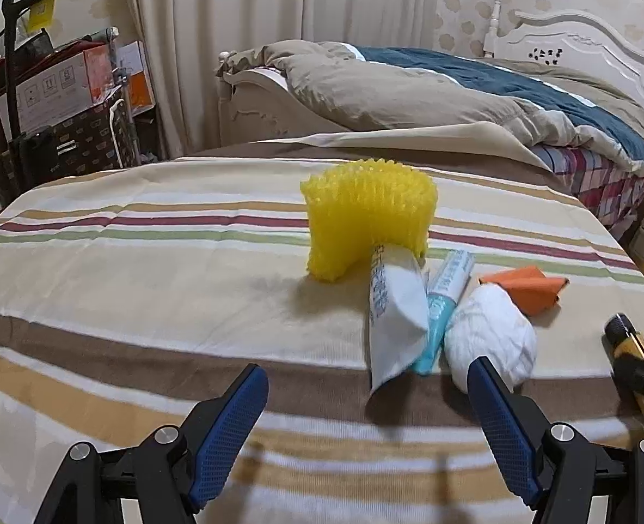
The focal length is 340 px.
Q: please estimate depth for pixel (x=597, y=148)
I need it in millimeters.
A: 546 mm
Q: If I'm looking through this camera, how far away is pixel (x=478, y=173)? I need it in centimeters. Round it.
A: 32 cm
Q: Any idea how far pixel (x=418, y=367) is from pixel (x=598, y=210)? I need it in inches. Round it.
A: 41 in
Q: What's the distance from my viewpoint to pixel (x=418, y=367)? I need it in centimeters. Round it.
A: 15 cm
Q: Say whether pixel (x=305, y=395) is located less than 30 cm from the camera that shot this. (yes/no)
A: Yes
